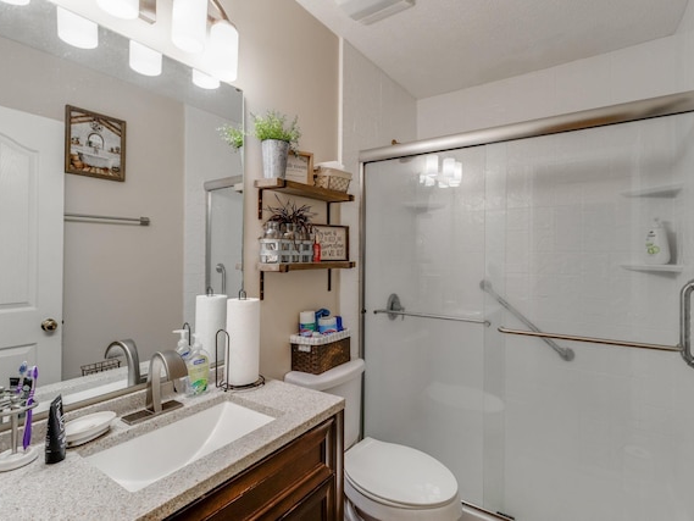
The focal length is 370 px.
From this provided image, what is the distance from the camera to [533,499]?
5.48 feet

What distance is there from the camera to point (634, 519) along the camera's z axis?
4.83ft

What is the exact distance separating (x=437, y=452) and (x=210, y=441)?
1.27m

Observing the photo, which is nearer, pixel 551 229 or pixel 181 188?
pixel 181 188

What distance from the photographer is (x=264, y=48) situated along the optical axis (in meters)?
1.56

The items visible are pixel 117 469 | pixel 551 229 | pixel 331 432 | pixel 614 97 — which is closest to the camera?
pixel 117 469

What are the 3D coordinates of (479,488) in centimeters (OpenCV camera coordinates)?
(64, 110, 179)

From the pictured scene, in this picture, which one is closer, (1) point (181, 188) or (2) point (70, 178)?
(2) point (70, 178)

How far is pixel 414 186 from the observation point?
1.99 m

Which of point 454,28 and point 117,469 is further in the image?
point 454,28

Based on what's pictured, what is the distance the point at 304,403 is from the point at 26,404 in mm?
678

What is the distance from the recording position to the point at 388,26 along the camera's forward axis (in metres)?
1.85

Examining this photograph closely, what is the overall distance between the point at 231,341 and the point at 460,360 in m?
1.14

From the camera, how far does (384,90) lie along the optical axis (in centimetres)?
234

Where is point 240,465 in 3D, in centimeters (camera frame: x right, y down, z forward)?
(-24, 47, 86)

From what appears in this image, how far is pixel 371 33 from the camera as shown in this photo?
1.92m

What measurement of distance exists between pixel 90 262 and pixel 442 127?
7.57ft

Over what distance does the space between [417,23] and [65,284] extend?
1.83 metres

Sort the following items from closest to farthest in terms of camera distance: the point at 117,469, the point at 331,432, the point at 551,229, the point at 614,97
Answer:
the point at 117,469 < the point at 331,432 < the point at 551,229 < the point at 614,97

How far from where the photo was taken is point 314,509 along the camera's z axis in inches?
41.7

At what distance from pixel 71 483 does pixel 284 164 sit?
114 centimetres

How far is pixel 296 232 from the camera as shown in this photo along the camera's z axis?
1.60 meters

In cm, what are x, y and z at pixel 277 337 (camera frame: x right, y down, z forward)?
(-30, 34, 164)
